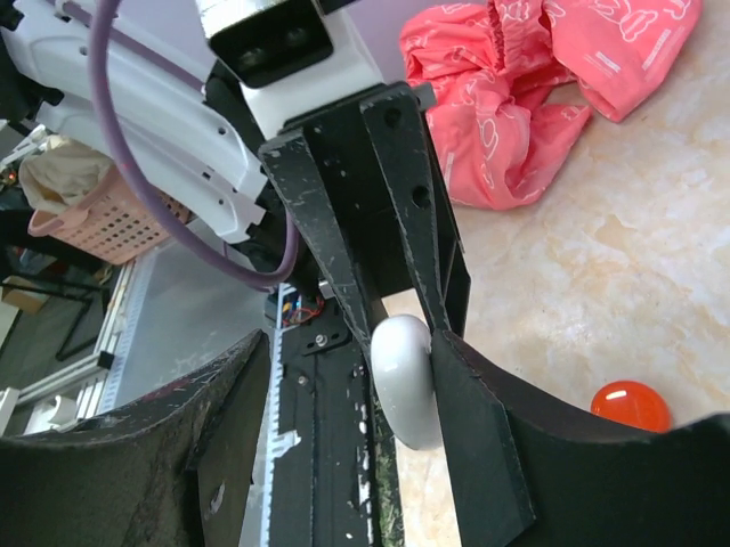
Q1. Compare pixel x=235, y=388 with pixel x=684, y=342: which one is closer to the camera? Return JSON.
A1. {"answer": "pixel x=235, y=388"}

Q2. From the camera, how far is pixel x=452, y=199 in centimeters? Return JSON.
A2. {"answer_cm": 50.5}

Q3. Please give distance of pixel x=684, y=342 from pixel x=57, y=258. (Unit: centimeters) Return JSON.
A3. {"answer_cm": 308.7}

Q4. How far off is pixel x=235, y=388 from pixel x=452, y=199 in centimeters? Return JSON.
A4. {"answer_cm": 43.7}

Q5. distance pixel x=91, y=372 and pixel x=74, y=329
(Unit: centimeters) Return JSON.
A5. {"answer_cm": 244.5}

Q6. I'd like the distance from the camera to pixel x=91, y=372. (Unit: centimeters) Return JSON.
A6. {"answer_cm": 76.8}

Q7. i need the depth for pixel x=502, y=179
(Unit: centimeters) Return JSON.
A7. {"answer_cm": 42.6}

Q8. So how far away from us is pixel x=74, y=329 in this picture in centimeters? Return JSON.
A8. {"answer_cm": 279.4}

